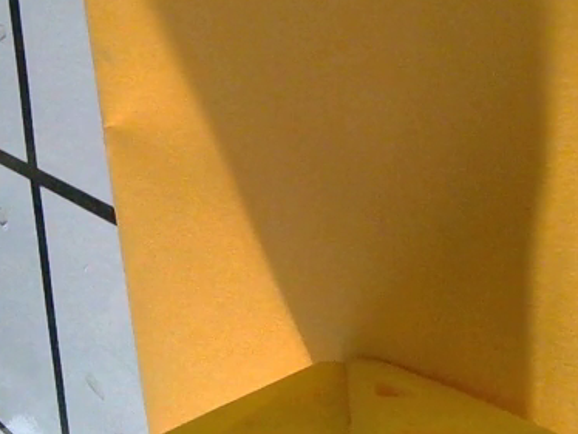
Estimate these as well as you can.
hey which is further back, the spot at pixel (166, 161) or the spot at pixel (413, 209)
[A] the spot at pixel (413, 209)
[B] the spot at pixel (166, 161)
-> [B] the spot at pixel (166, 161)
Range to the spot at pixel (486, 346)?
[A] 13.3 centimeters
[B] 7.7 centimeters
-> [B] 7.7 centimeters
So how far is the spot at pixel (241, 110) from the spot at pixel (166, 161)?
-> 2.2 centimeters
